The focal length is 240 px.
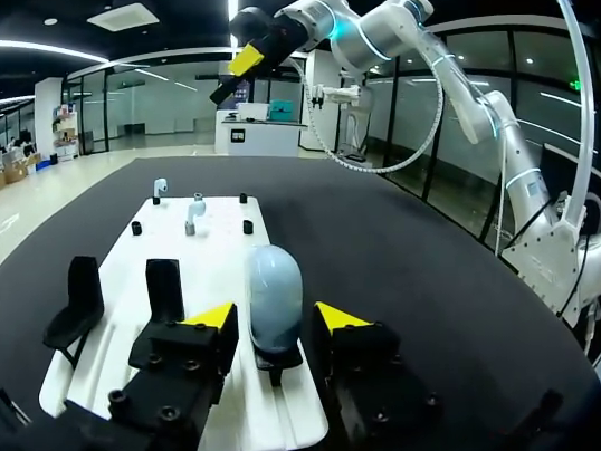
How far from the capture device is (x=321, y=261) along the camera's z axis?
216 millimetres

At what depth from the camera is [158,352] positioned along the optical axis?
6.4cm

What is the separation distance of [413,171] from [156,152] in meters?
4.171

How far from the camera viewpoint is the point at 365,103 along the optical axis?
113.95 inches

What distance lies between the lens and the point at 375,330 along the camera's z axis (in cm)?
8.4

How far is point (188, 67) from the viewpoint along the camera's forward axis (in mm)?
3615

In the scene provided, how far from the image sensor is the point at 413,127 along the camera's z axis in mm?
2908

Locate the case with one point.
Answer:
(274, 297)

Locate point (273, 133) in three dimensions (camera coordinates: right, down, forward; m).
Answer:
(-0.276, -0.958, 2.308)

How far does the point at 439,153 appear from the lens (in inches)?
99.90

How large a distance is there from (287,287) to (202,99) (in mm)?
5050

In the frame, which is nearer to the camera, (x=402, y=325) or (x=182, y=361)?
(x=182, y=361)

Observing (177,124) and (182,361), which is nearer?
(182,361)

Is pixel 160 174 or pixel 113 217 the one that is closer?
pixel 113 217

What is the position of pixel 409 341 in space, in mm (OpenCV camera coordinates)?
(77, 80, 137)

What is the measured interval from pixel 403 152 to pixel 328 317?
3.603 m

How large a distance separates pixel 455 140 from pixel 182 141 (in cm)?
472.6

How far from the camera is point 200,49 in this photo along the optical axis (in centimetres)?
344.9
